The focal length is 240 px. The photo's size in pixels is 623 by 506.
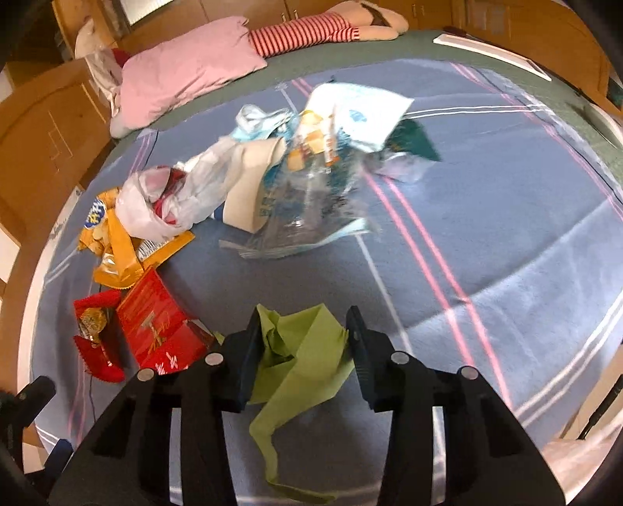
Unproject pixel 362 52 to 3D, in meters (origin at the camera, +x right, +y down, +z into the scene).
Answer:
(0.145, -0.558, 0.482)

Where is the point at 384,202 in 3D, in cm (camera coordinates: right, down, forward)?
(5.6, -3.8, 17.5)

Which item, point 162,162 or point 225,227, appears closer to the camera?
point 225,227

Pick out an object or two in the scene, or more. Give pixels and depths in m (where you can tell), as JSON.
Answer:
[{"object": "white plastic bag", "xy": [167, 202], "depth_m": 0.159}, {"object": "blue striped blanket", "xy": [487, 217], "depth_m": 0.148}, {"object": "striped doll", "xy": [311, 32]}, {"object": "pink pillow", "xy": [187, 85], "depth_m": 0.496}, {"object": "red box", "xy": [155, 327], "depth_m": 0.132}, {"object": "red snack bag", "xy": [93, 323]}]

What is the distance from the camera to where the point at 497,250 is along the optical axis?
0.435 feet

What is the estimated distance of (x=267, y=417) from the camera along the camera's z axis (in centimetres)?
7.6

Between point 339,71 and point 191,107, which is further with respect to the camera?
point 191,107

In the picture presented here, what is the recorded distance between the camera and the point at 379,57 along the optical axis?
1.418 feet

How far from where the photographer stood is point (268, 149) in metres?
0.17

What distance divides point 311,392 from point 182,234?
175 mm

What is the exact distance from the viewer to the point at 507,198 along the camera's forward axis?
0.15m

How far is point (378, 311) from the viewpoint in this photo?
0.13m

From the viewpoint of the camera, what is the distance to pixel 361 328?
9.6cm

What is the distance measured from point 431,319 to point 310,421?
8.8 cm

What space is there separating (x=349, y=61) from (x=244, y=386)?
24.62 inches

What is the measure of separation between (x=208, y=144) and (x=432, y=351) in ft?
1.18

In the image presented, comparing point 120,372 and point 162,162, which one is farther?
point 162,162

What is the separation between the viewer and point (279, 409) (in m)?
0.08
